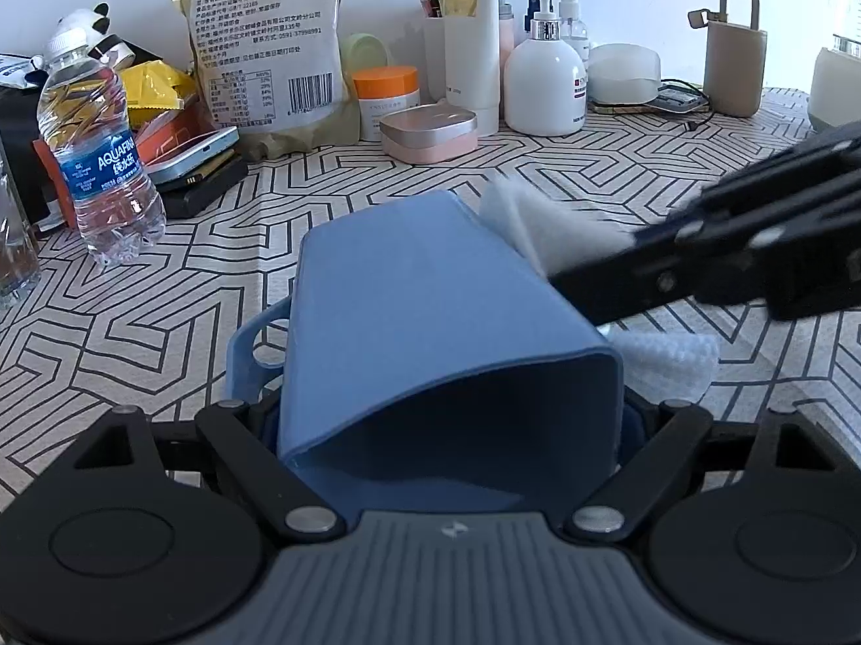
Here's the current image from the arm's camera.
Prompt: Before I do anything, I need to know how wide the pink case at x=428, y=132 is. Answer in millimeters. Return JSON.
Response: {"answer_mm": 77}

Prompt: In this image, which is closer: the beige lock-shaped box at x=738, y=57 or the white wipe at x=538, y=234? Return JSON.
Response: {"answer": "white wipe"}

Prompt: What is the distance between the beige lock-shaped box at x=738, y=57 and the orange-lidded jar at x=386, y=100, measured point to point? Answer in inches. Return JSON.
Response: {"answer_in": 15.5}

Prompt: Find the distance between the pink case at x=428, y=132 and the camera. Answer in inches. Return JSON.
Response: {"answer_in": 14.2}

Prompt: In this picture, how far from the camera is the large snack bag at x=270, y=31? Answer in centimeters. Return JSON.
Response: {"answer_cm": 35.1}

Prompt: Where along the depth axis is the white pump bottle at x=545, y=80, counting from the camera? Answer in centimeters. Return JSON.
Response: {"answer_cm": 39.4}

